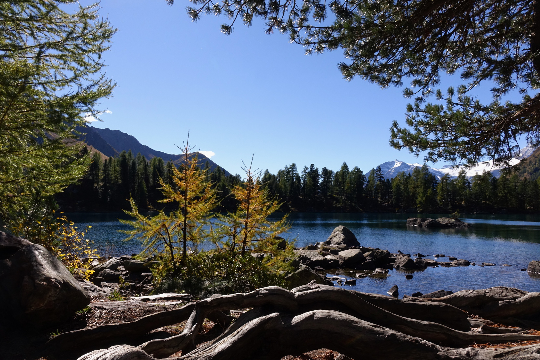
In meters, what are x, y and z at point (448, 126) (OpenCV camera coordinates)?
(3.56, -1.07, 6.05)

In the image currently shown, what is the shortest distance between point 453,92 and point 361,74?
2.18 metres

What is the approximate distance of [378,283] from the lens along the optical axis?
1752 cm

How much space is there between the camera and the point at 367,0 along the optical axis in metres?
5.12

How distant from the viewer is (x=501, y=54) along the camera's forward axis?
6.23 m

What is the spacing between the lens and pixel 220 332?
4.34 m

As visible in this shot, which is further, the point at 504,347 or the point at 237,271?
the point at 237,271

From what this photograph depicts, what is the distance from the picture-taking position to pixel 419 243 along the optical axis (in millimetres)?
35344

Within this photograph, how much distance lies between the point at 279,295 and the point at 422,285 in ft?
52.9

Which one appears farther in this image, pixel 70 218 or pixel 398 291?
pixel 70 218

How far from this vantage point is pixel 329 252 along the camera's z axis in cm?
2731

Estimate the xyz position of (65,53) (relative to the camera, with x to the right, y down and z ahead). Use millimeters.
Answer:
(-4639, -2865, 6879)

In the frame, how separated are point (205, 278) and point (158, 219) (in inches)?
84.1

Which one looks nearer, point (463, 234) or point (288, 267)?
point (288, 267)

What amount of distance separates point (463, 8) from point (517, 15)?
1.34 metres

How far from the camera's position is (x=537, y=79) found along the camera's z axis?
6.07 meters

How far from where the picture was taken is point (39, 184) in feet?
23.5

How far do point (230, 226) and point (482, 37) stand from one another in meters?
7.35

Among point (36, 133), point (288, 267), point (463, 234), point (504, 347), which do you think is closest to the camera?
point (504, 347)

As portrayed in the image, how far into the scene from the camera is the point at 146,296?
5551mm

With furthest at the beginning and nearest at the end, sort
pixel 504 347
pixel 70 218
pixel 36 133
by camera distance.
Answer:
pixel 70 218
pixel 36 133
pixel 504 347

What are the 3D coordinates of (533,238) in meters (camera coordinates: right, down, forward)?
(31.29, 6.90, 36.03)

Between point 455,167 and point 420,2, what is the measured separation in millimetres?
3364
